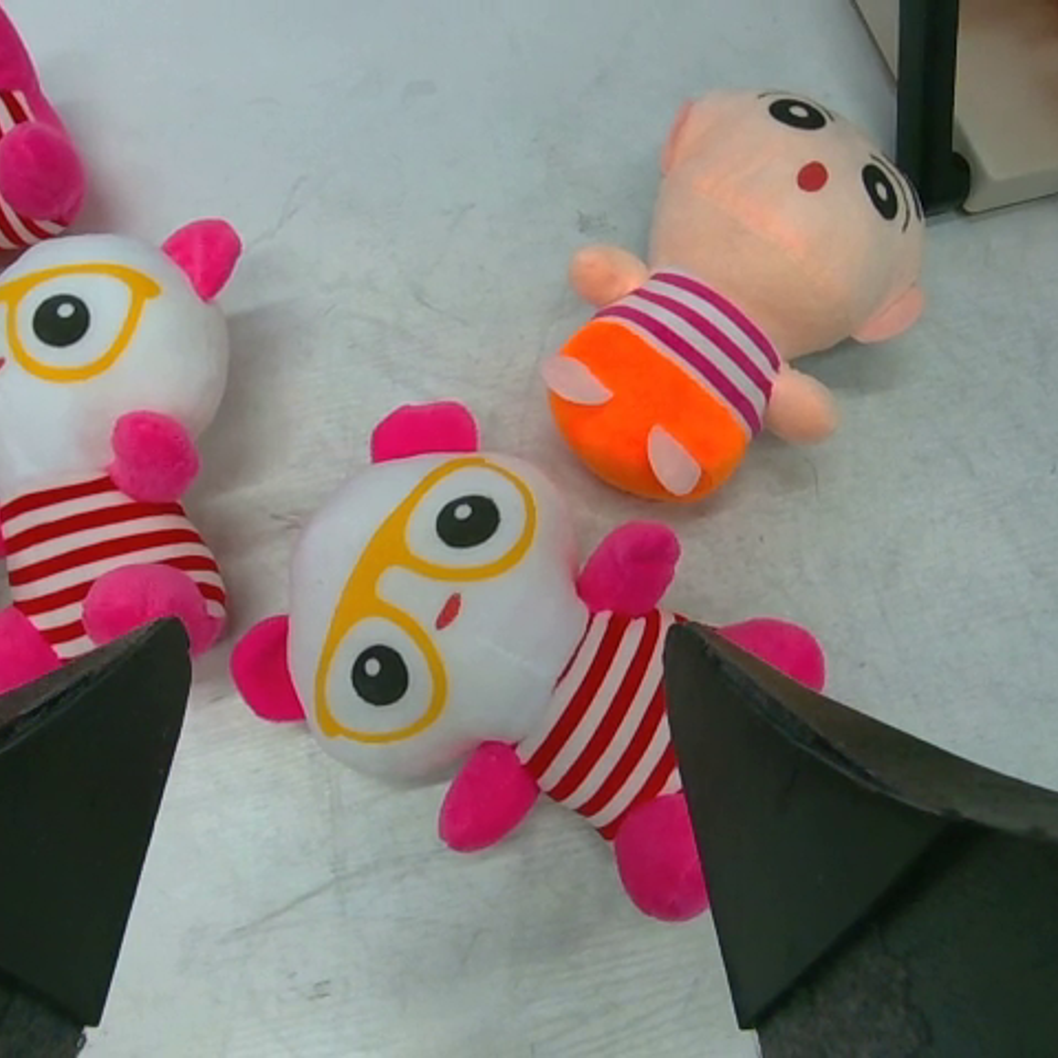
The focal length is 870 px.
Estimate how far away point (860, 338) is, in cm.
34.6
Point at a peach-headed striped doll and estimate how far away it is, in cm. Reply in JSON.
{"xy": [787, 225], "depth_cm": 31.1}
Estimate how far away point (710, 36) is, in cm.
44.6
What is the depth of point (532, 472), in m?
0.313
